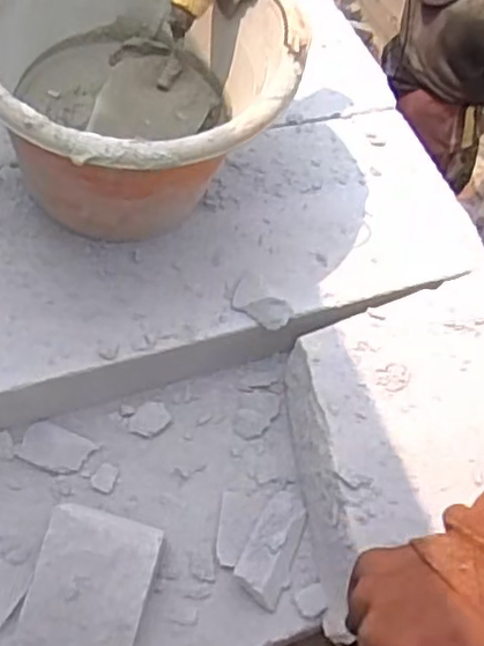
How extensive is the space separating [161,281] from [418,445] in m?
0.231

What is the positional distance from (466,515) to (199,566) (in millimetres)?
242

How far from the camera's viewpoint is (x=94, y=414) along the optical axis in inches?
23.06

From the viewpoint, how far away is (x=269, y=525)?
1.827ft

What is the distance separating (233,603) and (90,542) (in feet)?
0.380

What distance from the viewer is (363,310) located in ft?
2.030

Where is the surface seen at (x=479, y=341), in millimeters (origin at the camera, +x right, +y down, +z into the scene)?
(193, 14, 607)

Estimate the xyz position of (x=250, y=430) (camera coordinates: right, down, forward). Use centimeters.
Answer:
(0.6, 8.6, 60.9)

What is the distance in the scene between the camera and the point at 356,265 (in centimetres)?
63.2

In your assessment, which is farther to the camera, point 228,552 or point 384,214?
point 384,214

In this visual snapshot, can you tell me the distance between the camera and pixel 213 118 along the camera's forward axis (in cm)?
58.9

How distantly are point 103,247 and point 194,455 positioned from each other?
18.0 centimetres

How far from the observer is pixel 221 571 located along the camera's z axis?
1.806 ft

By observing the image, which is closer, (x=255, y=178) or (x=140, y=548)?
(x=140, y=548)

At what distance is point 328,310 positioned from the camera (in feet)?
1.983

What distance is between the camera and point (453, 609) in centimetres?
33.6

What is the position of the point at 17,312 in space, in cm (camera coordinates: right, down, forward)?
(-16.8, -0.8, 54.7)

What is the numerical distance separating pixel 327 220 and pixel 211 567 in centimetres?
30.3

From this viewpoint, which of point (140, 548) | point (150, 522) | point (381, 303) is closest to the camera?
point (140, 548)

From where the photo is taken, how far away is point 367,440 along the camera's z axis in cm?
54.4

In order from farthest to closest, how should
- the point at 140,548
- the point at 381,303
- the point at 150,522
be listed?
1. the point at 381,303
2. the point at 150,522
3. the point at 140,548

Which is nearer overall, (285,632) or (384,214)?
(285,632)

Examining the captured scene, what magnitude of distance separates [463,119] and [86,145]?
2.206 m
